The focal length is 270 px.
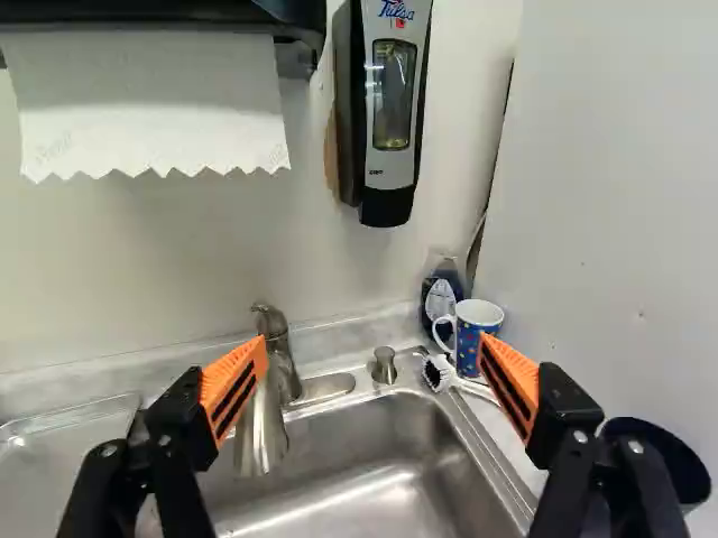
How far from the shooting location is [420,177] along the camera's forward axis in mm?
506

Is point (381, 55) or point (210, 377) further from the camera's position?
point (381, 55)

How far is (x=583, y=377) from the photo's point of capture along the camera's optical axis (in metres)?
0.37

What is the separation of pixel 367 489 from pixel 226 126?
65.2 centimetres

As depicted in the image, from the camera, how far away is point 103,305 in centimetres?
42.7

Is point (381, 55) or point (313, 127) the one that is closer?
point (381, 55)

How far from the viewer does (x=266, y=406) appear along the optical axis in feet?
0.88

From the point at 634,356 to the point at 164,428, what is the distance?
0.44m

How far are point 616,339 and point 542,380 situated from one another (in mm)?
306

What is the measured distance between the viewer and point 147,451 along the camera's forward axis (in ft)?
0.32

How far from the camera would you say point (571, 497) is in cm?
8.3

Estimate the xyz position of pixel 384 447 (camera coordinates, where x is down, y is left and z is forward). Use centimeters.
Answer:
(34.8, -3.0, 55.0)

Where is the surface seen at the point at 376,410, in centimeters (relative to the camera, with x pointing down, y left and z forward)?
(25.6, -1.3, 51.9)

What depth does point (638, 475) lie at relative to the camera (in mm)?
87

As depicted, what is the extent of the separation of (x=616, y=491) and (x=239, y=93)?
346mm

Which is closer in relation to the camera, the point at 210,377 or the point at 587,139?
the point at 210,377

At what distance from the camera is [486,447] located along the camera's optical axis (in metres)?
0.42

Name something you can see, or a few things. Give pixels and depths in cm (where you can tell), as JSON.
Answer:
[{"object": "soap dispenser", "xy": [394, 107], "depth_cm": 35.4}, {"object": "brush", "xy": [439, 374], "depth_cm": 49.9}, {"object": "blue dotted mug", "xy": [479, 327]}]
